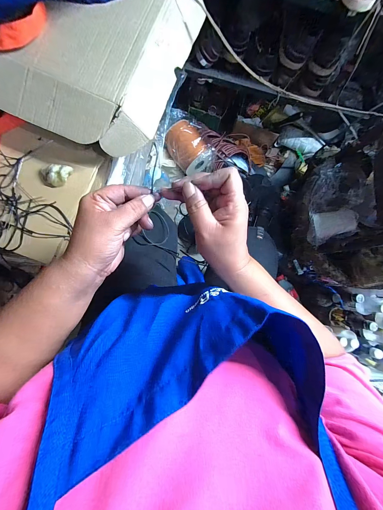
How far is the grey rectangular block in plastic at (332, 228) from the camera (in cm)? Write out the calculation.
Opposite edges: (308, 231), (357, 222)
Physical size ≈ 12.3 cm
Apparent size = √((357 − 308)² + (231 − 222)²) = 50 px
Focal length ≈ 220 px
Distance = focal length × physical size / apparent size = 220 × 12.3 / 50 = 54.1 cm
